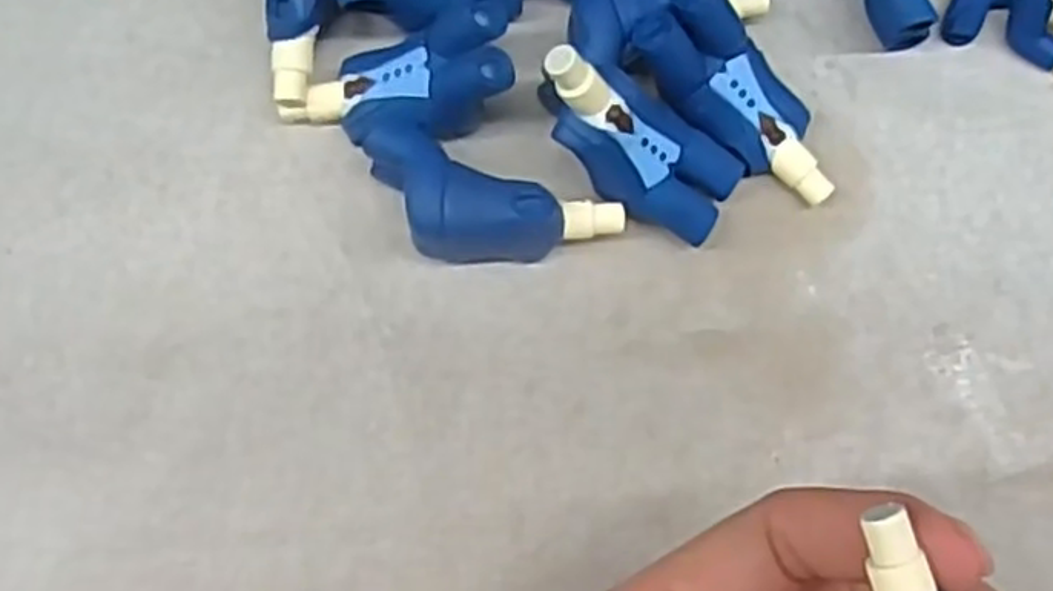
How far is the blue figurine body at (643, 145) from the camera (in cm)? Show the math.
Edges: (543, 59), (725, 198)
True size ≈ 5.0 cm
Apparent size = sqrt((725 - 543)^2 + (198 - 59)^2) = 229 px
Focal length ≈ 1020 px
Distance = focal length * true size / apparent size = 1020 * 5.0 / 229 = 22.3 cm
